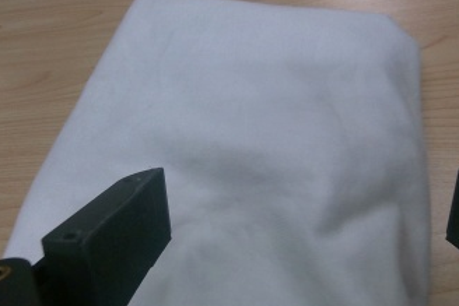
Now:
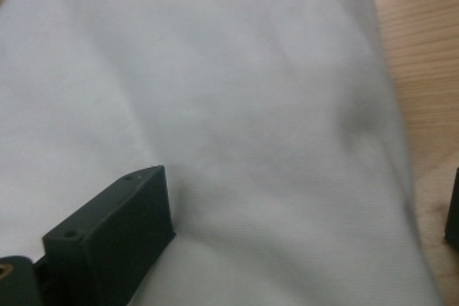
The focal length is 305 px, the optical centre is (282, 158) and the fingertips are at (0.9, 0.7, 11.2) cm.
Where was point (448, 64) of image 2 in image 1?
out of view
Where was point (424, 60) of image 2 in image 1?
out of view
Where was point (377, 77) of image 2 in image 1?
[409, 144]
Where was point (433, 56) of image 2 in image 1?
out of view
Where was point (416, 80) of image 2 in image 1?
[451, 142]
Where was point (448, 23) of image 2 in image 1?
out of view
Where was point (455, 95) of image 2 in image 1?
out of view
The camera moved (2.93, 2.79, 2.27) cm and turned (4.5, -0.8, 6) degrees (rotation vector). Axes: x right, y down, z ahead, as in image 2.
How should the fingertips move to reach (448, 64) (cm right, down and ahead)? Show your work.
Same point in image 1: out of view, so can't triangulate
Depth ≈ 12.8 cm
Right of the camera = (x - centre x) · depth / focal length = (448 - 282) · 12.8 / 305 = 7.0 cm
Down from the camera = (y - centre y) · depth / focal length = (64 - 158) · 12.8 / 305 = -3.9 cm
From the fingertips = (right, down, depth) - fingertips = (7.0, -3.9, 12.8) - (0.9, 0.7, 11.2) = (6.1, -4.6, 1.6) cm
Between the fingers? no
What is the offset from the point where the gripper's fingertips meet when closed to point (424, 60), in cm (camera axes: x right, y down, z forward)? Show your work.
Same point in image 1: out of view, so can't triangulate
Depth ≈ 13.1 cm
Right of the camera = (x - centre x) · depth / focal length = (424 - 282) · 13.1 / 305 = 6.1 cm
Down from the camera = (y - centre y) · depth / focal length = (60 - 158) · 13.1 / 305 = -4.2 cm
From the fingertips = (right, down, depth) - fingertips = (6.1, -4.2, 13.1) - (0.9, 0.7, 11.2) = (5.2, -4.9, 1.9) cm
Between the fingers? no
